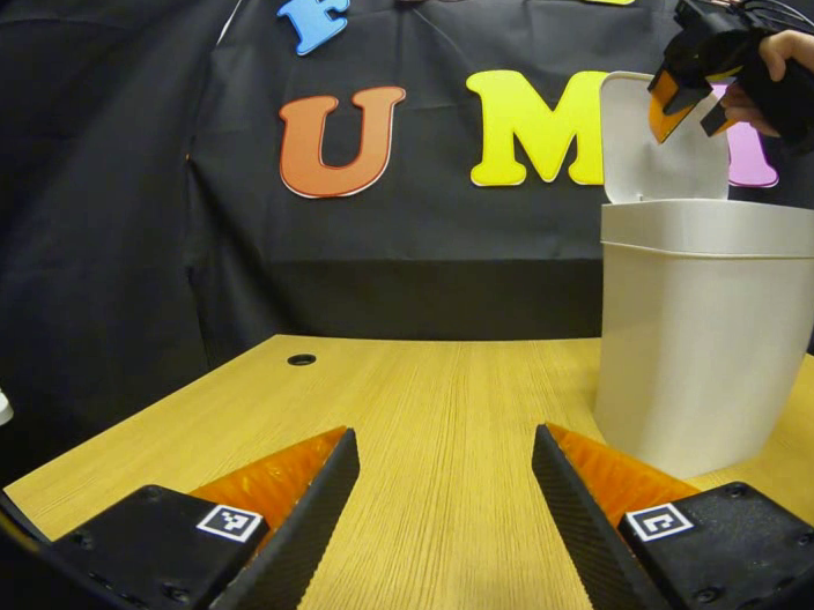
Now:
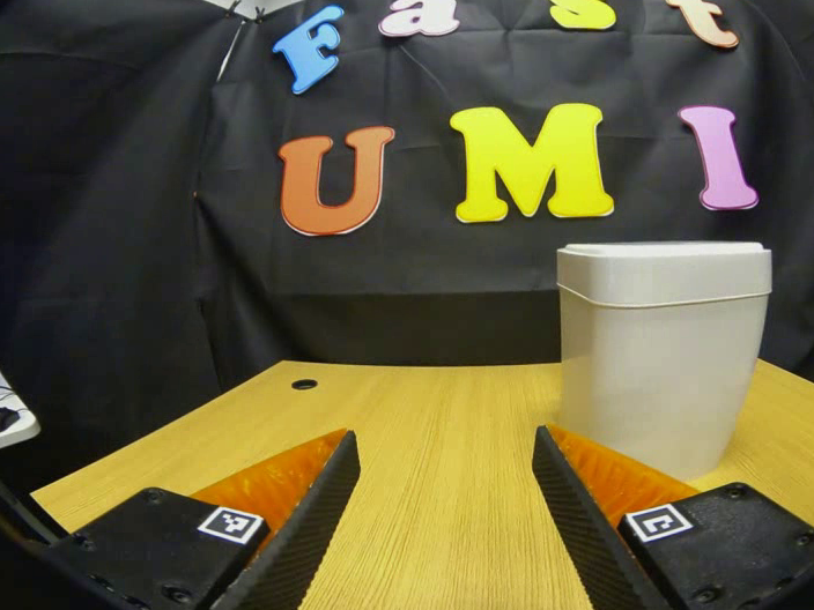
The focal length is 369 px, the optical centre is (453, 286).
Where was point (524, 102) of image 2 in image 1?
[544, 67]
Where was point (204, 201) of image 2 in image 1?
[197, 164]
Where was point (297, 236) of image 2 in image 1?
[297, 198]
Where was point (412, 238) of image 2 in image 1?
[422, 201]
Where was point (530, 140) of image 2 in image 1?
[550, 104]
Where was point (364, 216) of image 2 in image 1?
[371, 177]
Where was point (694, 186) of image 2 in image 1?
[718, 161]
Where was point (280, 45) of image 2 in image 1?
[285, 9]
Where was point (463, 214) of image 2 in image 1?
[478, 177]
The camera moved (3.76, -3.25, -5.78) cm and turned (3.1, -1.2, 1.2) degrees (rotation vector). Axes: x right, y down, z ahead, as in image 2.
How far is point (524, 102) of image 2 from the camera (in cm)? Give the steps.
In image 1: (544, 67)
Lens distortion: too large to triangulate
Depth by eye ~ 74.3 cm
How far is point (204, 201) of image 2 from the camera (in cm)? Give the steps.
In image 1: (197, 164)
Lens distortion: too large to triangulate
Depth by eye ~ 76.6 cm
